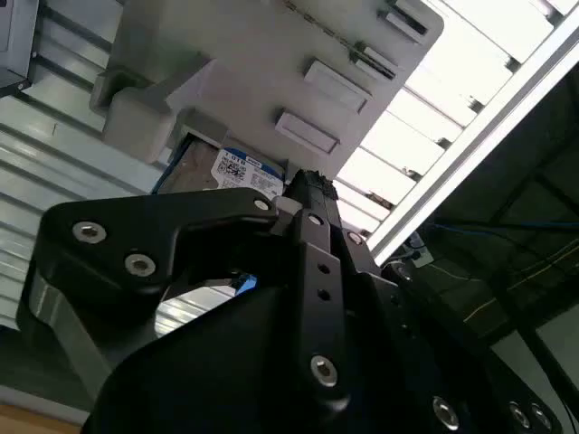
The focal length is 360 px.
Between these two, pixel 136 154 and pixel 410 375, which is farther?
pixel 136 154

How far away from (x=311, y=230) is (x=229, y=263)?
27 millimetres

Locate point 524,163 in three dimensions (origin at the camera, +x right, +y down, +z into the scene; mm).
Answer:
(803, -177, 1207)

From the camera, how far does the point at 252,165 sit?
303mm

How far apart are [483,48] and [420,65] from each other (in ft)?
0.165

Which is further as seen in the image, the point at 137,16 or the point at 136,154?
the point at 137,16

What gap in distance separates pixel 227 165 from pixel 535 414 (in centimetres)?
24.0

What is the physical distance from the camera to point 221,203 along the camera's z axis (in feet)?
0.340

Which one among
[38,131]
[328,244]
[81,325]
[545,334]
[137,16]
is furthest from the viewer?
[545,334]

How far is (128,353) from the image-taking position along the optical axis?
0.063 metres

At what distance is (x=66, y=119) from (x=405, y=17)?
0.299 m

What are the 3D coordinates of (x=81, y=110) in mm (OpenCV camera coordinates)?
(-185, -94, 320)

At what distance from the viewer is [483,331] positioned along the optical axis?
1.687m

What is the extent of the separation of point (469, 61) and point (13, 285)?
55.3cm

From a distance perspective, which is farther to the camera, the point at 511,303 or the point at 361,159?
the point at 511,303

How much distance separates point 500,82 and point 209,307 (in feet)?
1.295

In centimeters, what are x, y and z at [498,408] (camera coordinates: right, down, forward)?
(4.7, 4.3, 7.9)

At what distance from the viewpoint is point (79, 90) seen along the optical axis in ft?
1.018

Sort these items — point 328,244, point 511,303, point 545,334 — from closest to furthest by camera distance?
1. point 328,244
2. point 511,303
3. point 545,334

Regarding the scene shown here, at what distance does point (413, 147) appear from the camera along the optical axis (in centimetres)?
33.3

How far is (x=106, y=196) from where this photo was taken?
38.2 cm

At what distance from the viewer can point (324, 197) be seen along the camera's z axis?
5.97 inches

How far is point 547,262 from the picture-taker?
1.427m
